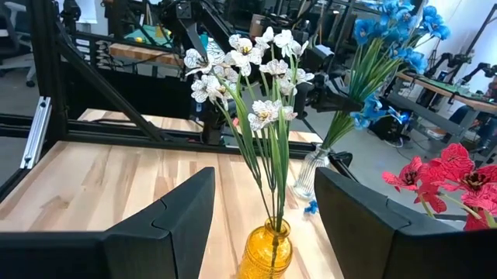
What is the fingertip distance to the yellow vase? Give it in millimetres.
~257 mm.
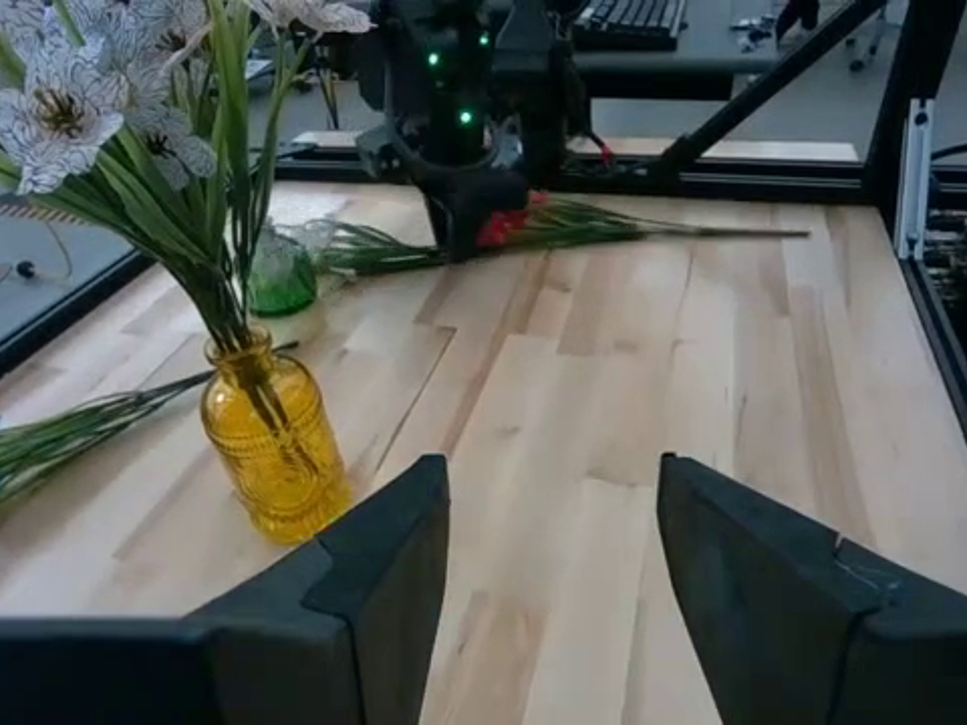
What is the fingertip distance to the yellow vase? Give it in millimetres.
~264 mm.
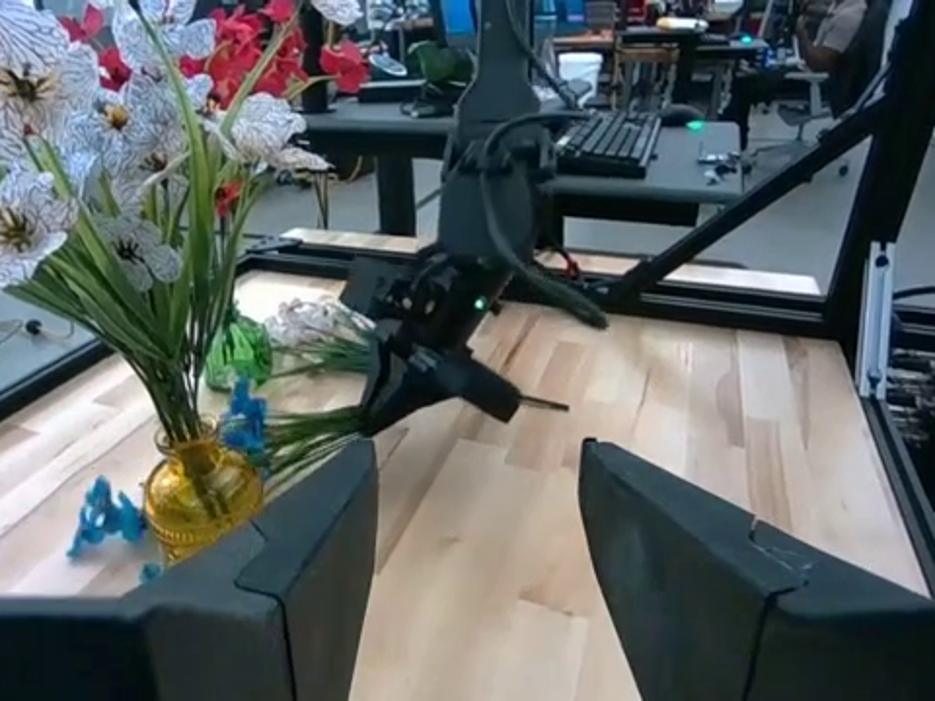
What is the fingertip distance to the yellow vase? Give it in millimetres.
~260 mm.
